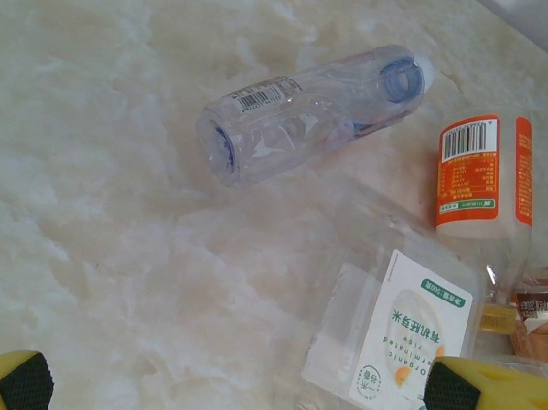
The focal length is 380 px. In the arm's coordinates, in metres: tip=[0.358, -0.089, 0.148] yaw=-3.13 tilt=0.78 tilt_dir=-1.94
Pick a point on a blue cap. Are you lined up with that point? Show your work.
Blue cap: at (402, 80)
Spot straight below the gripper: (154, 350)
Gap right in the image ≈ 0.157 m
Gap up in the image ≈ 0.184 m
Image right, in the arm's axes = (cos(yaw), sin(yaw)) = (cos(-3.13), sin(-3.13)) = (-1.000, -0.012)
Image up, in the arm's axes = (-sin(yaw), cos(yaw)) = (0.012, -1.000)
Move = gap right * image right + gap up * image up = 0.157 * (-1.000, -0.012) + 0.184 * (0.012, -1.000) = (-0.155, -0.186) m
New position = tip + move = (0.358, -0.089) + (-0.155, -0.186) = (0.203, -0.275) m
Length of the move = sqrt((-0.155)^2 + (-0.186)^2) = 0.242 m
Lined up (within 0.02 m)? 0.242 >= 0.02, so no
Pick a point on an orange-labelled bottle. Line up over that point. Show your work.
Orange-labelled bottle: at (482, 173)
Spot straight below the gripper: (154, 350)
Gap right in the image ≈ 0.205 m
Gap up in the image ≈ 0.116 m
Image right, in the arm's axes = (cos(yaw), sin(yaw)) = (cos(-3.13), sin(-3.13)) = (-1.000, -0.012)
Image up, in the arm's axes = (-sin(yaw), cos(yaw)) = (0.012, -1.000)
Move = gap right * image right + gap up * image up = 0.205 * (-1.000, -0.012) + 0.116 * (0.012, -1.000) = (-0.204, -0.118) m
New position = tip + move = (0.358, -0.089) + (-0.204, -0.118) = (0.154, -0.207) m
Length of the move = sqrt((-0.204)^2 + (-0.118)^2) = 0.236 m
Lined up before the move (within 0.02 m)? 0.236 >= 0.02, so no
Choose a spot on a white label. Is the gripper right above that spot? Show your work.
White label: at (410, 341)
Spot straight below the gripper: (154, 350)
Gap right in the image ≈ 0.132 m
Gap up in the image ≈ 0.005 m
Image right, in the arm's axes = (cos(yaw), sin(yaw)) = (cos(-3.13), sin(-3.13)) = (-1.000, -0.012)
Image up, in the arm's axes = (-sin(yaw), cos(yaw)) = (0.012, -1.000)
Move = gap right * image right + gap up * image up = 0.132 * (-1.000, -0.012) + 0.005 * (0.012, -1.000) = (-0.132, -0.007) m
New position = tip + move = (0.358, -0.089) + (-0.132, -0.007) = (0.226, -0.096) m
Length of the move = sqrt((-0.132)^2 + (-0.007)^2) = 0.132 m
Lined up (within 0.02 m)? 0.132 >= 0.02, so no
